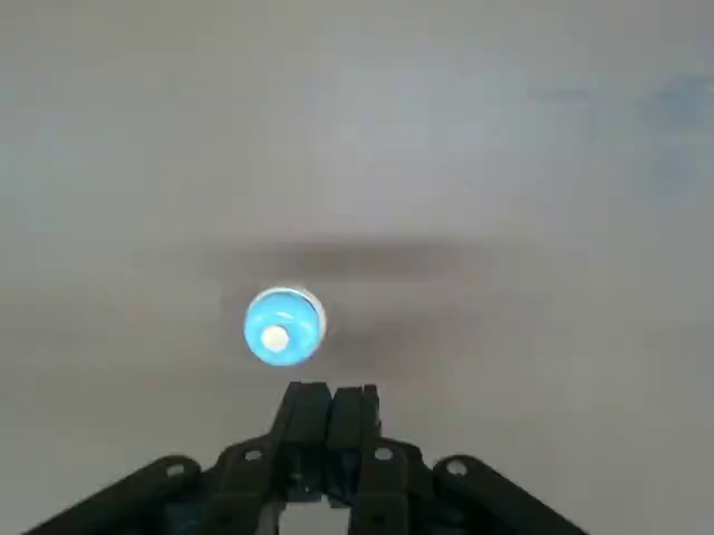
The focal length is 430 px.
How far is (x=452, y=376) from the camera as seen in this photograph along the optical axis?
1.174ft

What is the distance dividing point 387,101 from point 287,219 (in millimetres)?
116

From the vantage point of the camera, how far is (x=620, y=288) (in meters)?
0.34

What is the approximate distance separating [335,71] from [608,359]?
0.31 metres

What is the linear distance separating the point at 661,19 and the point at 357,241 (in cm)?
26.2

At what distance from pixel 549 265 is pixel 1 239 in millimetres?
442

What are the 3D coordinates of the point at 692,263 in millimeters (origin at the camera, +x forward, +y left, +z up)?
(330, -256, 7)

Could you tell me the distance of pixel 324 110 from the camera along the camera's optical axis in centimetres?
32.0

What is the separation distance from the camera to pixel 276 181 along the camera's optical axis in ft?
1.09

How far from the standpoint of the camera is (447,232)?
0.33 metres

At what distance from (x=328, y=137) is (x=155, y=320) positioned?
0.21 meters

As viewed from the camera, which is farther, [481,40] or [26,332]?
[26,332]

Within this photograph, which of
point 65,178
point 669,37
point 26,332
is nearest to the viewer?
point 669,37

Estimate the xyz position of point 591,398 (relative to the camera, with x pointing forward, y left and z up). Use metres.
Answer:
(0.357, -0.193, -0.105)

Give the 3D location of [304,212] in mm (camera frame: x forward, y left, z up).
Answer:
(335, 44, 46)

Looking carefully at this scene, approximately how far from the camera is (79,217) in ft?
1.13

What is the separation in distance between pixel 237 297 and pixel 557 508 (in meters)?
0.34

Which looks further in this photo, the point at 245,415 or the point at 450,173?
the point at 245,415

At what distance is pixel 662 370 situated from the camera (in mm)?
349

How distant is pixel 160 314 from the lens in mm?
358

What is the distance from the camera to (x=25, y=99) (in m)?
0.33

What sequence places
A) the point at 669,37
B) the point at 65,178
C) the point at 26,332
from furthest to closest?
the point at 26,332, the point at 65,178, the point at 669,37

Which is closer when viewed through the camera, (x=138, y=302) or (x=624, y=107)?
(x=624, y=107)
